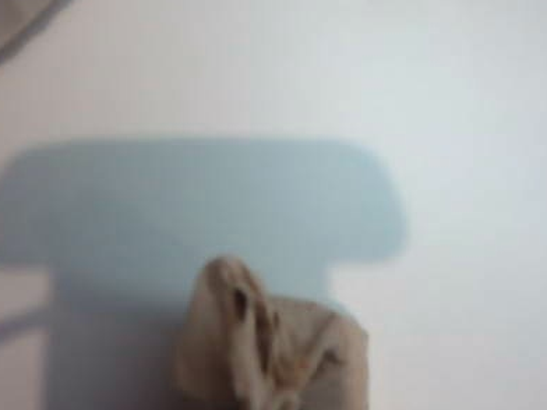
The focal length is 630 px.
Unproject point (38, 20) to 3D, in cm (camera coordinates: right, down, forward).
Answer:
(-5.1, -4.0, 14.1)

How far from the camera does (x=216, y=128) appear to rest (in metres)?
0.134

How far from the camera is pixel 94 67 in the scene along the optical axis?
138 mm

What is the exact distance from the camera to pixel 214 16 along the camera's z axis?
0.141 metres

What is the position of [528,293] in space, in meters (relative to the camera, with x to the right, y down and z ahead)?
(0.051, 0.018, 0.125)

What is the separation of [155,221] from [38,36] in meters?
0.049

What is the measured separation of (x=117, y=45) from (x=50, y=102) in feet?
0.061

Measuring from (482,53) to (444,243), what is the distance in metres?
0.045

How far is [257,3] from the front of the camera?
0.141m

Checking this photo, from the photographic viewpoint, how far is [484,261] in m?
0.127

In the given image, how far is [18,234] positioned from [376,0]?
9.0cm

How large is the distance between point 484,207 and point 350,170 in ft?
0.095

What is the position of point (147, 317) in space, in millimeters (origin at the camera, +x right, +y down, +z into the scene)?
(-24, 21, 126)

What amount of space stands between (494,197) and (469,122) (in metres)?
0.017

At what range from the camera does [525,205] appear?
0.424 feet

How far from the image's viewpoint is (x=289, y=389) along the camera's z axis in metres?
0.099

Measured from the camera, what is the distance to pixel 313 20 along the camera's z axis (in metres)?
0.140

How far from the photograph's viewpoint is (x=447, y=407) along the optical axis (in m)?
0.120
